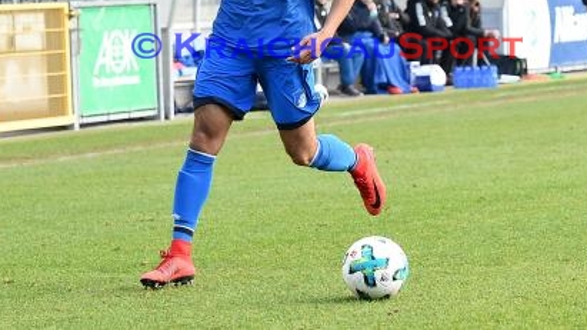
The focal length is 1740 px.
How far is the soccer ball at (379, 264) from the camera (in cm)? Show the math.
Endpoints: (341, 267), (409, 267)
True span ≈ 28.7 cm
Span in pixels = 409 − 341 = 68 px
Distance from the camera = focal length × true span ÷ span in pixels = 1740 × 28.7 ÷ 68 = 734.4 cm
